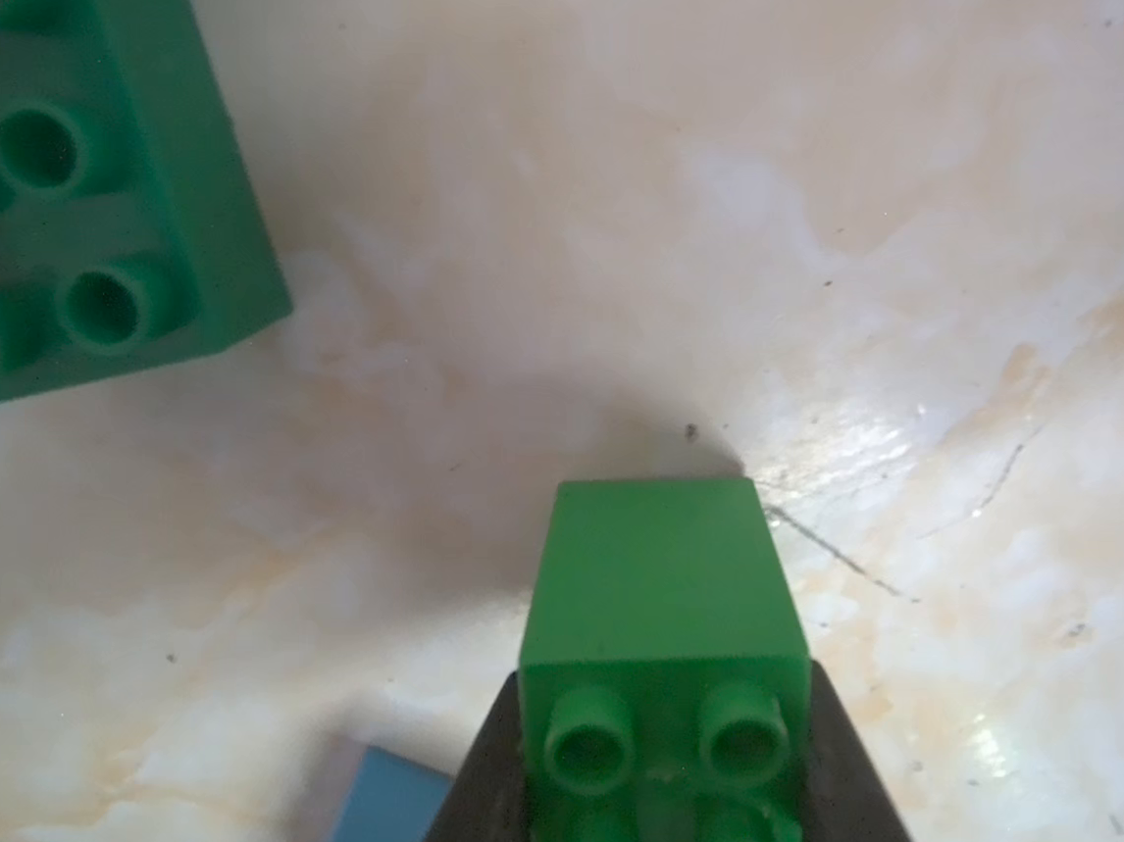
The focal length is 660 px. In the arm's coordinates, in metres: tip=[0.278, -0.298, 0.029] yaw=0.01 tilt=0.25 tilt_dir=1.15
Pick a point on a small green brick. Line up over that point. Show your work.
Small green brick: pixel (660, 577)
Where the gripper would land: (649, 713)
Gap right in the image: about 0.000 m
Gap up in the image: about 0.026 m
Image right, in the arm's axes = (cos(yaw), sin(yaw)) = (cos(0.01), sin(0.01)) = (1.000, 0.010)
Image up, in the arm's axes = (-sin(yaw), cos(yaw)) = (-0.010, 1.000)
Move = gap right * image right + gap up * image up = 0.000 * (1.000, 0.010) + 0.026 * (-0.010, 1.000) = (0.000, 0.026) m
Goal = tip + move = (0.278, -0.298) + (0.000, 0.026) = (0.278, -0.272) m
Distance to move = sqrt(0.000^2 + 0.026^2) = 0.026 m
Lined up already (within 0.02 m)? 0.026 >= 0.02, so no
